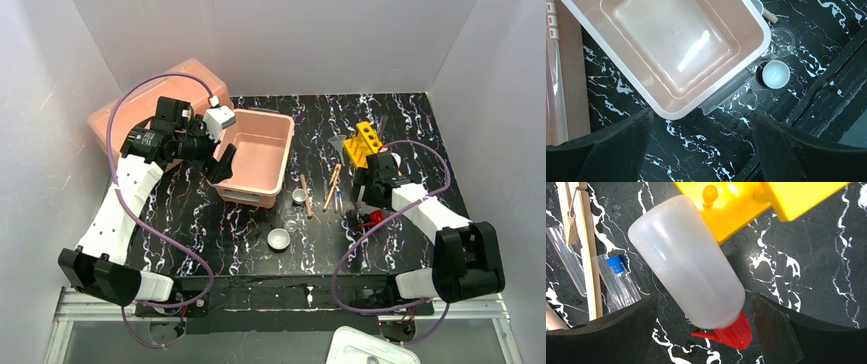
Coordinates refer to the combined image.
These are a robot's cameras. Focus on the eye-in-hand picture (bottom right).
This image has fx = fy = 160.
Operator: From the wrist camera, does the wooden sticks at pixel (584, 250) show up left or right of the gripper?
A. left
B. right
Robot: A. left
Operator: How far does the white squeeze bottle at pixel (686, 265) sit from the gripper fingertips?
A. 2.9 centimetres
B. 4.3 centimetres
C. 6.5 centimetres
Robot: B. 4.3 centimetres
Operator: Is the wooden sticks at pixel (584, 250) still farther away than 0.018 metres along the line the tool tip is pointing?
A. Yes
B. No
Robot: A. Yes
